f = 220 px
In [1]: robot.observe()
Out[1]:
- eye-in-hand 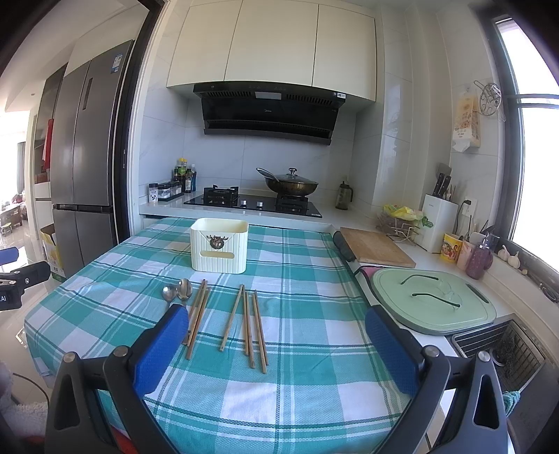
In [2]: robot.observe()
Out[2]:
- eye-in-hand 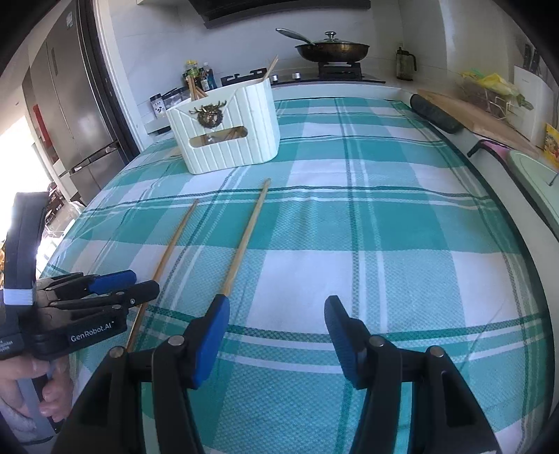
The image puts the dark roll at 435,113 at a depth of 29.7 centimetres.
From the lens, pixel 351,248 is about 18.2 centimetres away.
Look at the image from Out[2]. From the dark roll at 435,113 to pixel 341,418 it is 52.2 centimetres.
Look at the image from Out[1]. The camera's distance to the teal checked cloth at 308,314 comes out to 46.7 centimetres.
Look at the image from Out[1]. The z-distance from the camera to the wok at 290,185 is 112.7 centimetres.
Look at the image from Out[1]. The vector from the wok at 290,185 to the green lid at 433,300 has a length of 90.5 centimetres.
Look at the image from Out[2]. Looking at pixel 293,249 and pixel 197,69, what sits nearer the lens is pixel 293,249.
